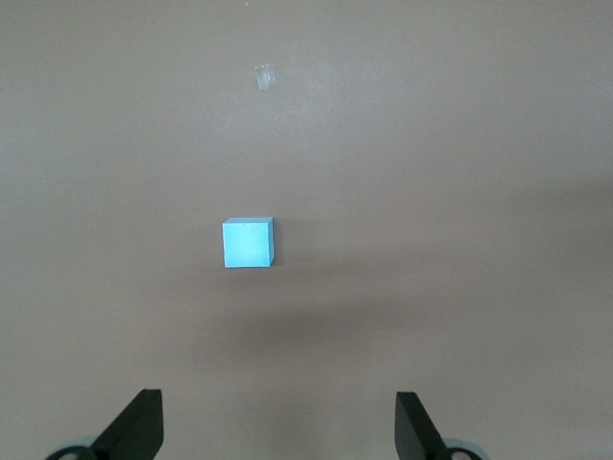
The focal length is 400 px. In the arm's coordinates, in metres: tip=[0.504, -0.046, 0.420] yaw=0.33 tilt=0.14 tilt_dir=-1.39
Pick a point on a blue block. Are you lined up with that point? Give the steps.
Blue block: at (246, 235)
Spot straight below the gripper: (304, 226)
Error right in the picture ≈ -0.077 m
Error up in the picture ≈ -0.004 m
Picture right, in the arm's axes = (cos(yaw), sin(yaw)) = (cos(0.33), sin(0.33)) = (0.946, 0.324)
Picture up, in the arm's axes = (-sin(yaw), cos(yaw)) = (-0.324, 0.946)
Move = error right × picture right + error up × picture up = -0.077 × (0.946, 0.324) + (-0.004) × (-0.324, 0.946) = (-0.072, -0.029) m
Target = tip + move = (0.504, -0.046) + (-0.072, -0.029) = (0.432, -0.075) m
Length of the move = √((-0.072)² + (-0.029)²) = 0.078 m
Lined up (within 0.02 m)? 0.078 ≥ 0.02, so no
